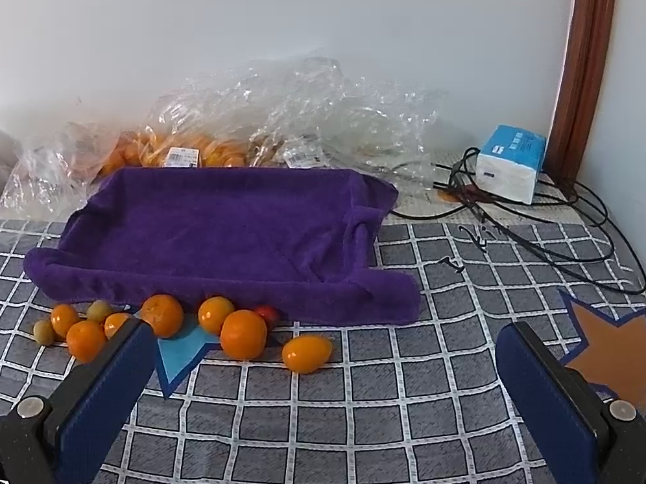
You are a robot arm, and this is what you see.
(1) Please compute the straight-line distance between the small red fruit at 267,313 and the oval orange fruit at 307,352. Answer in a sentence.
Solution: Going straight from the small red fruit at 267,313 to the oval orange fruit at 307,352 covers 0.057 m.
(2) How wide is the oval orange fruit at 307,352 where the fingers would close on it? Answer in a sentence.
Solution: The span of the oval orange fruit at 307,352 from edge to edge is 0.040 m.
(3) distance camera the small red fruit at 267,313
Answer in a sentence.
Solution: The small red fruit at 267,313 is at a depth of 0.340 m.
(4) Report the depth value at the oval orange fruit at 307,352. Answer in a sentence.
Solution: From the viewpoint of this photo, the oval orange fruit at 307,352 is 0.303 m away.
